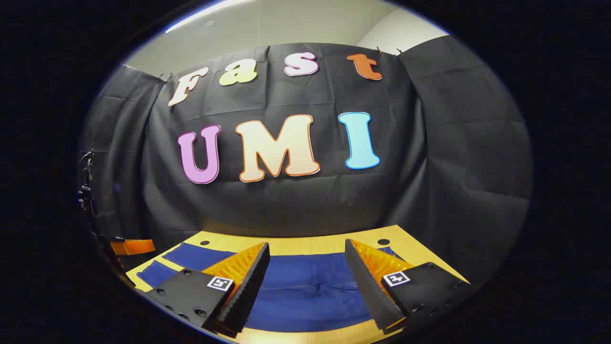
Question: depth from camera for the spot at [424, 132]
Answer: Approx. 26.3 in.

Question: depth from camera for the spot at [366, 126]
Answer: Approx. 26.1 in.

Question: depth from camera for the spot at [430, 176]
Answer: Approx. 27.1 in.

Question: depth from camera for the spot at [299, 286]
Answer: Approx. 13.5 in.

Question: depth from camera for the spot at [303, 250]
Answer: Approx. 22.2 in.

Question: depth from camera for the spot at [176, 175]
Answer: Approx. 22.7 in.

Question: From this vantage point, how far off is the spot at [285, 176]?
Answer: Approx. 26.3 in.

